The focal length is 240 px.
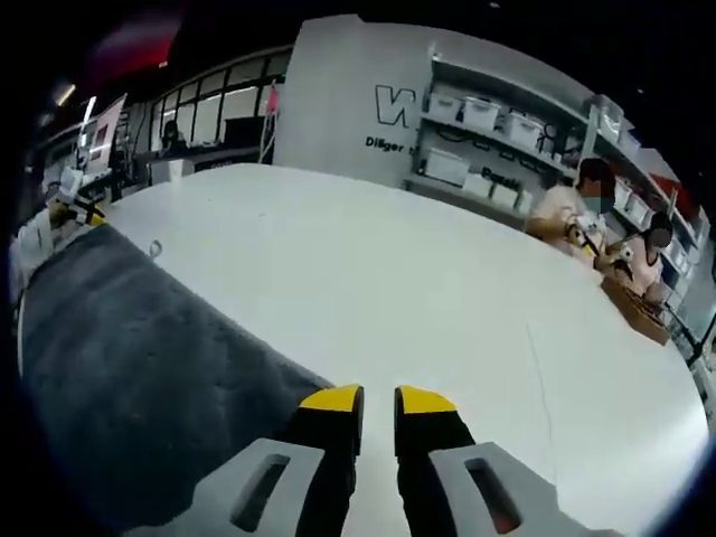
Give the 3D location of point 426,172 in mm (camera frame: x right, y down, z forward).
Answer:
(523, -965, 1990)

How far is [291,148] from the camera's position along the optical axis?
2.454 meters

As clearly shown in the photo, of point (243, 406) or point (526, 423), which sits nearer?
point (243, 406)

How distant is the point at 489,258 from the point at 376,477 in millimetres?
454

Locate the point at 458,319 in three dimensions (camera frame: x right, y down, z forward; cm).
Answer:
(10.5, 5.0, 26.5)

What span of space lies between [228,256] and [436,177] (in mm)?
2087

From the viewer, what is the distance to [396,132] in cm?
220.4

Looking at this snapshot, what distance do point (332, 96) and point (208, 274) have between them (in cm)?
277.1

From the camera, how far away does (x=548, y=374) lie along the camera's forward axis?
7.98 inches

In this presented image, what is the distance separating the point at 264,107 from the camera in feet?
9.014

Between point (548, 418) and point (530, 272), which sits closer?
point (548, 418)

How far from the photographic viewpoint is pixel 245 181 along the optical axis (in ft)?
2.132

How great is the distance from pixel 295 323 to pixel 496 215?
2498mm

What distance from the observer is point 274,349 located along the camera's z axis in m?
0.180

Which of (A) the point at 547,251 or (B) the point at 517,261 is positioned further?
(A) the point at 547,251

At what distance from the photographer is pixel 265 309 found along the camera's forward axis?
22.1cm

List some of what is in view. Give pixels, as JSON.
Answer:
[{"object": "brown tray", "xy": [638, 308]}, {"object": "towel", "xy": [134, 379]}]

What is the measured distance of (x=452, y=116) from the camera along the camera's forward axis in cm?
161.1
